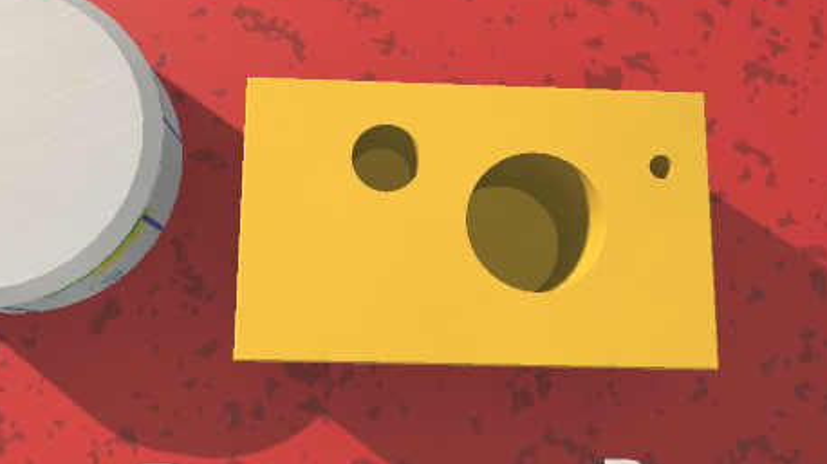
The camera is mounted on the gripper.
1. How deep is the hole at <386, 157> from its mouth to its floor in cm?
2.4 cm.
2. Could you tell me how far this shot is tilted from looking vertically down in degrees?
10 degrees.
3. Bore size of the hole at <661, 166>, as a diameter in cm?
0.6 cm.
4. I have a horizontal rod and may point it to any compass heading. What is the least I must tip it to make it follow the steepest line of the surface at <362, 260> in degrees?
0 degrees.
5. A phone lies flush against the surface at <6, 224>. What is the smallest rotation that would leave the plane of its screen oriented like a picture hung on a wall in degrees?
90 degrees.
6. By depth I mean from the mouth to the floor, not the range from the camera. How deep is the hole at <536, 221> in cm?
4.1 cm.
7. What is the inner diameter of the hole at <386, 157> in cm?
1.6 cm.
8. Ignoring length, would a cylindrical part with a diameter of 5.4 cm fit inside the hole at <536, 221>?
No.
